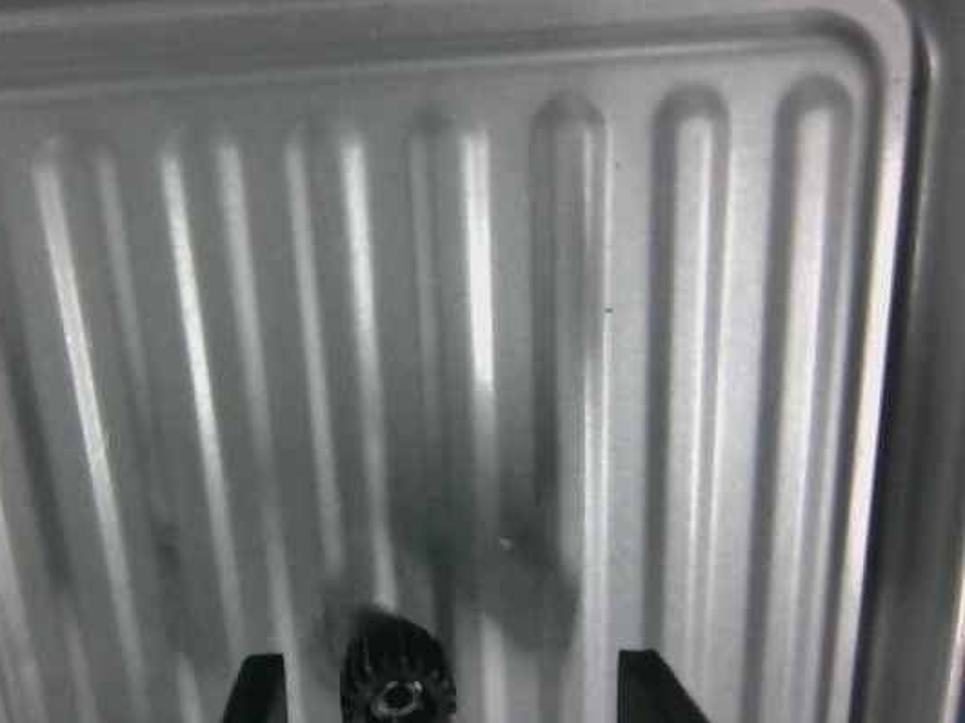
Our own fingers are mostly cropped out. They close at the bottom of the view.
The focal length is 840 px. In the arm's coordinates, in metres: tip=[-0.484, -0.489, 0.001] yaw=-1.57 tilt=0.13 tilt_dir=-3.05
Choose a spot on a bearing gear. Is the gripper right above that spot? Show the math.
Bearing gear: at (398, 693)
Going straight down, the gripper lands at: (451, 700)
Offset right in the image ≈ -0.010 m
Offset up in the image ≈ 0.002 m
Image right, in the arm's axes = (cos(yaw), sin(yaw)) = (cos(-1.57), sin(-1.57)) = (0.001, -1.000)
Image up, in the arm's axes = (-sin(yaw), cos(yaw)) = (1.000, 0.001)
Move = offset right * image right + offset up * image up = -0.010 * (0.001, -1.000) + 0.002 * (1.000, 0.001) = (0.002, 0.010) m
Goal = tip + move = (-0.484, -0.489) + (0.002, 0.010) = (-0.482, -0.479) m
Length of the move = sqrt(0.002^2 + 0.010^2) = 0.010 m
Lined up (within 0.02 m)? 0.010 < 0.02, so yes
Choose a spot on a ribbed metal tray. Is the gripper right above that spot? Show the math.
Ribbed metal tray: at (875, 62)
Going straight down, the gripper lands at: (451, 700)
Offset right in the image ≈ 0.069 m
Offset up in the image ≈ 0.113 m
Image right, in the arm's axes = (cos(yaw), sin(yaw)) = (cos(-1.57), sin(-1.57)) = (0.001, -1.000)
Image up, in the arm's axes = (-sin(yaw), cos(yaw)) = (1.000, 0.001)
Move = offset right * image right + offset up * image up = 0.069 * (0.001, -1.000) + 0.113 * (1.000, 0.001) = (0.113, -0.069) m
Goal = tip + move = (-0.484, -0.489) + (0.113, -0.069) = (-0.371, -0.558) m
Length of the move = sqrt(0.113^2 + (-0.069)^2) = 0.132 m
Lined up (within 0.02 m)? 0.132 >= 0.02, so no
